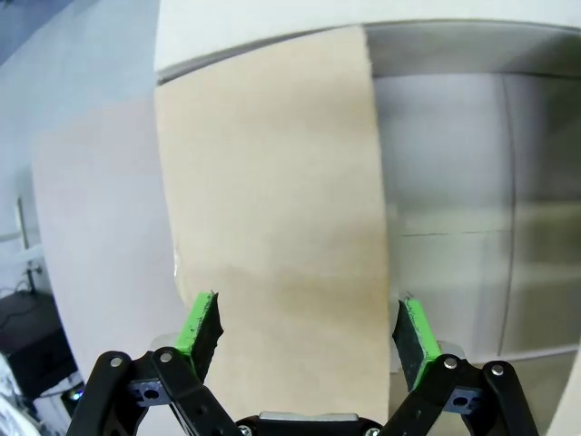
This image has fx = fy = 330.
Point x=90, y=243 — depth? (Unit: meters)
0.363m.
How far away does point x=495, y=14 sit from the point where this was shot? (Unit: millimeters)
115mm.
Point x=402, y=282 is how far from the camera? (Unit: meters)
0.252m.
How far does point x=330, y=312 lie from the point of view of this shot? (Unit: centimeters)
15.2cm.
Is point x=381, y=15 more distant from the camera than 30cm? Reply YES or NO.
NO.
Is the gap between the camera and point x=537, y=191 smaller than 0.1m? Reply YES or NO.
NO.
